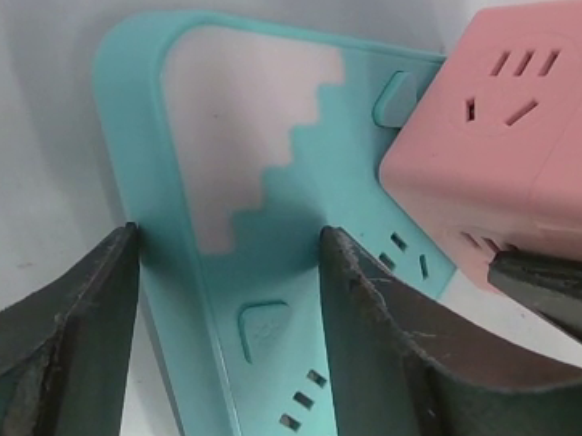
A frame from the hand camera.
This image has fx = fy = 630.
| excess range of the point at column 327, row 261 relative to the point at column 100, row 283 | 3 cm |
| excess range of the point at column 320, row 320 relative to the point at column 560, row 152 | 3 cm |
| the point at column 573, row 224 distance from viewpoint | 12 cm |
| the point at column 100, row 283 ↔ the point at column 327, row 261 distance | 5 cm |
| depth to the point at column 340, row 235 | 14 cm |
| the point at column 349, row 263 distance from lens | 12 cm |
